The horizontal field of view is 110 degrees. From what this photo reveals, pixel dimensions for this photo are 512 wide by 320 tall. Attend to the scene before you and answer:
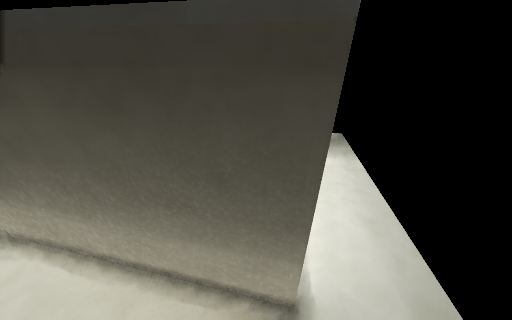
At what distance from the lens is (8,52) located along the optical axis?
1319 mm

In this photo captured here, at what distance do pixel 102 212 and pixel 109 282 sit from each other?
3.211 ft

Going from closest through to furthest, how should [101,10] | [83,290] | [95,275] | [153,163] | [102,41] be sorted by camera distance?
1. [101,10]
2. [102,41]
3. [153,163]
4. [83,290]
5. [95,275]

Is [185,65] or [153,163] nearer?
[185,65]

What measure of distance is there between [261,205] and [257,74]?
0.96 metres

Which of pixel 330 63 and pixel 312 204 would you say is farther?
pixel 312 204

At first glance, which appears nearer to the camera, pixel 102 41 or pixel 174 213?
pixel 102 41

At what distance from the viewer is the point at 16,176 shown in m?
2.02

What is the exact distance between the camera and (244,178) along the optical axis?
1.38m

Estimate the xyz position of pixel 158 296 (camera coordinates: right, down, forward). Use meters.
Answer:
(-1.136, 1.590, 2.103)

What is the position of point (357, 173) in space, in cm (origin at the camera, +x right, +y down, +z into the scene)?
(262.9, 35.0, 467.7)

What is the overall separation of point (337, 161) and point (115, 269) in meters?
5.30

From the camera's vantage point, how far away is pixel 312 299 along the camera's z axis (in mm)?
2104

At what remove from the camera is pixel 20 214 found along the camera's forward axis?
2.40 meters

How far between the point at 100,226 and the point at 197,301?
56.16 inches

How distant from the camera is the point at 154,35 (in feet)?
3.46

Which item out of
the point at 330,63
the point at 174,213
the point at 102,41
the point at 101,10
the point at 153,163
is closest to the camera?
the point at 330,63

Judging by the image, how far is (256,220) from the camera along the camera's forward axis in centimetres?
154.3

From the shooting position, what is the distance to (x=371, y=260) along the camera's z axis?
2.55 metres

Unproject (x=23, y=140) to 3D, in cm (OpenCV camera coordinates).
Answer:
(-221.6, -18.6, 172.1)

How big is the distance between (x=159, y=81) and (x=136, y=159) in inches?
28.44

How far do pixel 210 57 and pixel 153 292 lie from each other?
102.53 inches

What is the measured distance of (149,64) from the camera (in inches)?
44.84
